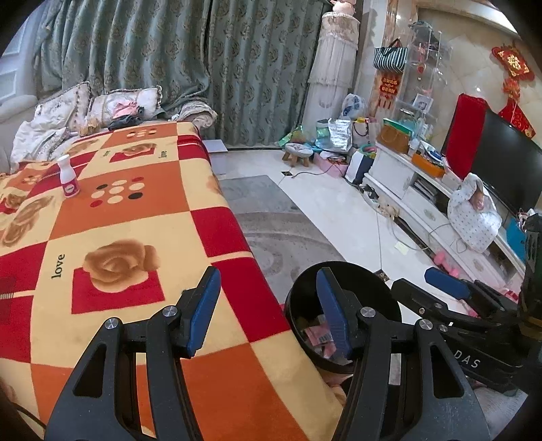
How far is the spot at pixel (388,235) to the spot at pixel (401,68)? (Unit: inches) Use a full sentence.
The spot at pixel (388,235) and the spot at pixel (401,68) sit about 57.8 inches from each other.

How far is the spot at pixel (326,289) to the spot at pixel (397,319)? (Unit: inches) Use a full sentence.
The spot at pixel (326,289) and the spot at pixel (397,319) sit about 11.1 inches from each other.

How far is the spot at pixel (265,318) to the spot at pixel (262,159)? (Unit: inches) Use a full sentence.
The spot at pixel (265,318) and the spot at pixel (262,159) sit about 71.1 inches from each other.

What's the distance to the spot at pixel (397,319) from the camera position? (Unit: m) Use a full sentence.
The z-distance from the camera to the spot at pixel (397,319) is 0.271 metres.

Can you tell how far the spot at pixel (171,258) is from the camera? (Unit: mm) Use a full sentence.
From the lens, the spot at pixel (171,258) is about 290 millimetres away.

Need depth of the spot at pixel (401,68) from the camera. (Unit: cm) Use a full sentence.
The depth of the spot at pixel (401,68) is 116.2 centimetres.

